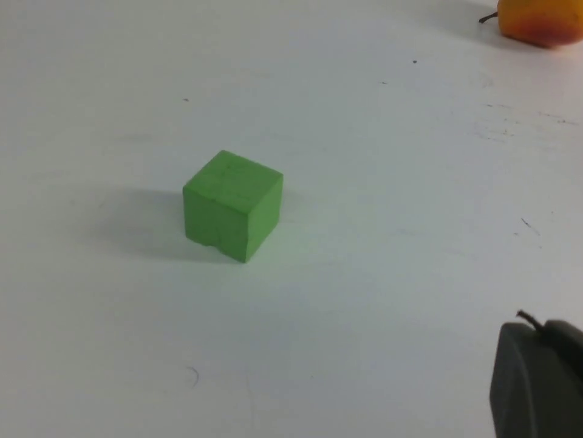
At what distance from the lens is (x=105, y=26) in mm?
413

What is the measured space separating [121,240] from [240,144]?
0.324 feet

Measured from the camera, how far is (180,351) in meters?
0.225

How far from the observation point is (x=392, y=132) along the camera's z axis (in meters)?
0.359

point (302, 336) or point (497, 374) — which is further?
point (302, 336)

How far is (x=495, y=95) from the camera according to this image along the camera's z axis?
1.347ft

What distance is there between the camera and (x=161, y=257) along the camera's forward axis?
0.853ft

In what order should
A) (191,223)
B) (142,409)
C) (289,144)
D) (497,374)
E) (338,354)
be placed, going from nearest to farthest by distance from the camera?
(497,374) → (142,409) → (338,354) → (191,223) → (289,144)

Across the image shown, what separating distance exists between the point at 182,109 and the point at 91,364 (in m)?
0.182

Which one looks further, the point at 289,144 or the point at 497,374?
the point at 289,144

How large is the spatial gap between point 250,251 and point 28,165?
12.9cm

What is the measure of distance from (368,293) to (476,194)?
0.110m

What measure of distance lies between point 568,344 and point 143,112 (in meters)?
0.292

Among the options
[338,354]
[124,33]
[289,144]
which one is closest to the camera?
[338,354]

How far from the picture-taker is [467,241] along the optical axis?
0.292 metres

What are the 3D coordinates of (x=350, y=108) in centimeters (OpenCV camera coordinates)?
(4.0, -7.5, 37.4)

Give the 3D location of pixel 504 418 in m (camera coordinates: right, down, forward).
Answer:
(0.042, 0.039, 0.106)

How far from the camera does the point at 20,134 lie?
31.3 centimetres

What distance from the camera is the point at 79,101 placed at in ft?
1.122

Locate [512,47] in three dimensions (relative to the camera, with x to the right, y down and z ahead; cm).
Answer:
(19.3, -15.0, 47.3)

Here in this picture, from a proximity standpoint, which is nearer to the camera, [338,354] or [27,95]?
[338,354]

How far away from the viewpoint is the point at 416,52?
446 millimetres

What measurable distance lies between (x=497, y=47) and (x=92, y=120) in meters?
0.338
